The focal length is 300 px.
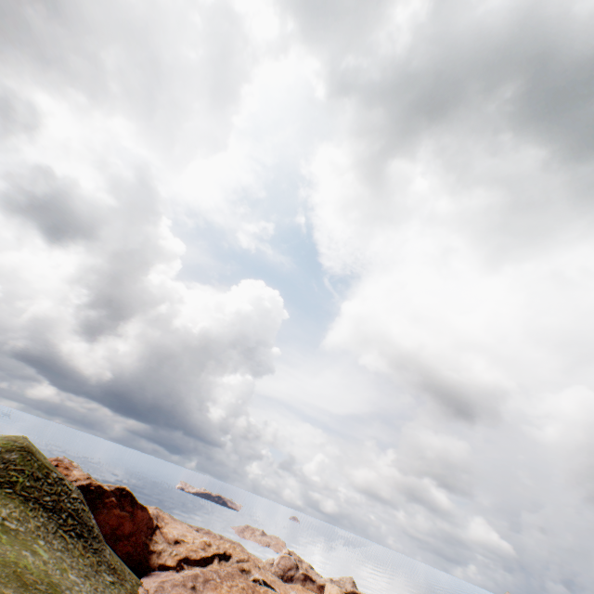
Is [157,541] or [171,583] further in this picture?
[157,541]

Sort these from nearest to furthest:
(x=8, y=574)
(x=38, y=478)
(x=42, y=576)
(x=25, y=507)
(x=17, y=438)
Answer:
(x=8, y=574)
(x=42, y=576)
(x=25, y=507)
(x=38, y=478)
(x=17, y=438)

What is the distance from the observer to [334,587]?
243 ft

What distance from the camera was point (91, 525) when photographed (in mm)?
35938

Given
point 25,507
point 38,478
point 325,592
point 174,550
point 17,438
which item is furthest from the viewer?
point 325,592

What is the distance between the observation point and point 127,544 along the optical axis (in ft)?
156

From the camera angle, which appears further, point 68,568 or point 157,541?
point 157,541

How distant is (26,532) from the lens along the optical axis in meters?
27.6

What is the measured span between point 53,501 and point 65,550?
5870 mm

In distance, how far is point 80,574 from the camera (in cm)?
2786

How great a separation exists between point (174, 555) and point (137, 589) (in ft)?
76.3

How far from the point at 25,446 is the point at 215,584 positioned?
33.9 metres

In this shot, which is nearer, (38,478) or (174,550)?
(38,478)

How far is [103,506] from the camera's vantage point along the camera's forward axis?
4569 centimetres

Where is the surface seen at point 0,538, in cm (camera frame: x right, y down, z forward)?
(-2365, 1928, 2369)

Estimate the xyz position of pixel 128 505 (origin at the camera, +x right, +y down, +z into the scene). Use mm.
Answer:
(-28129, 34793, 49594)

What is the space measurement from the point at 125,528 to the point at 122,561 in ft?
26.5

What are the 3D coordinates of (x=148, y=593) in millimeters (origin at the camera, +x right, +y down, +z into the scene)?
(-17461, 34758, 34812)

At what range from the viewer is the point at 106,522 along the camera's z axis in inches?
1777

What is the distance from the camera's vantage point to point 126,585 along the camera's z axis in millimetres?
34250

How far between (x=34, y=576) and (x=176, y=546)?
51.0m

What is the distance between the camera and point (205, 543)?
6475 cm

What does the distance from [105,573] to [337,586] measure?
6955 cm
